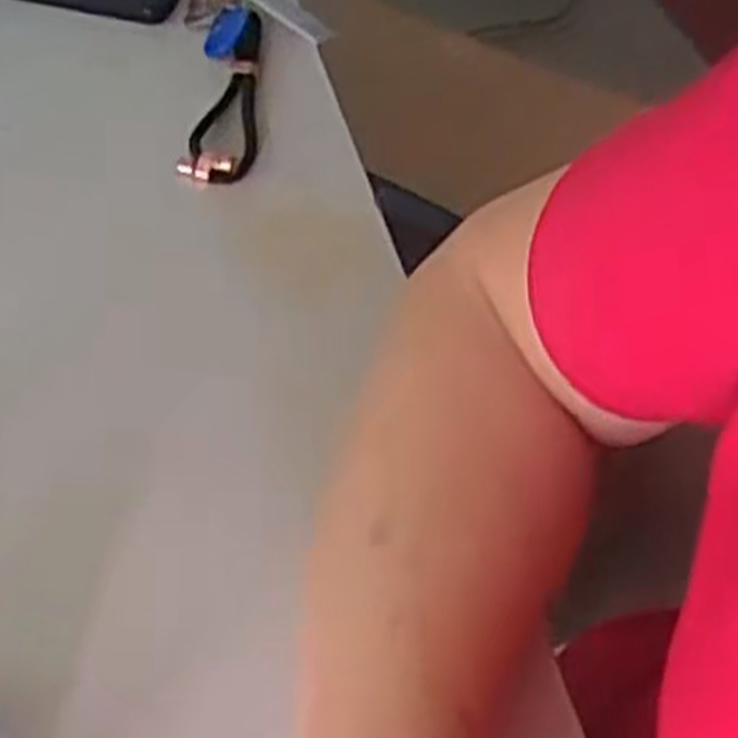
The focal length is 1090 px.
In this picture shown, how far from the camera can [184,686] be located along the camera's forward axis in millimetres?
400

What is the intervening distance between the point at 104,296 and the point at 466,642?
238 millimetres

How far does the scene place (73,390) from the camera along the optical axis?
0.471 m

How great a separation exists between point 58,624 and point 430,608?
6.19 inches

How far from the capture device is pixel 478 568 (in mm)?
352

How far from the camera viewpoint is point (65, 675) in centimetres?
39.7

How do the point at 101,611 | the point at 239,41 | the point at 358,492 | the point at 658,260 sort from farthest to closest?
the point at 239,41 > the point at 101,611 > the point at 358,492 > the point at 658,260

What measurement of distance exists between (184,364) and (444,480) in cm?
15.4

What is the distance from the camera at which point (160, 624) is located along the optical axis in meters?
0.416

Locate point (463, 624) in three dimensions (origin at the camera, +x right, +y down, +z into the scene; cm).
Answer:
(2.9, 8.0, 34.3)

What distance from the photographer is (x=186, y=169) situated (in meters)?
0.542

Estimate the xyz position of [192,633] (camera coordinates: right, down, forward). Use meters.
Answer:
(-0.068, 0.103, 0.414)

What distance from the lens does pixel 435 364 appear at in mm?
391

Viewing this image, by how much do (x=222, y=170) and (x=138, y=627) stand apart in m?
0.235

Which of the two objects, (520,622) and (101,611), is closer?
(520,622)

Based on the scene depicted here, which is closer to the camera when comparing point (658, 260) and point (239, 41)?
point (658, 260)

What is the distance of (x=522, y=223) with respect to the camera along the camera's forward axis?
0.399 metres

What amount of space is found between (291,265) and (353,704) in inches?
8.73

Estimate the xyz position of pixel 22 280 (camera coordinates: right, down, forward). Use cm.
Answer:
(-15.9, -4.1, 48.9)

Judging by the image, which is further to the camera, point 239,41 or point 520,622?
point 239,41

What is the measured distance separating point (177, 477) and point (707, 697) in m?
0.246

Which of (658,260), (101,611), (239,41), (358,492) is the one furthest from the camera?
(239,41)

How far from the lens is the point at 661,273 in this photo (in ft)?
1.102
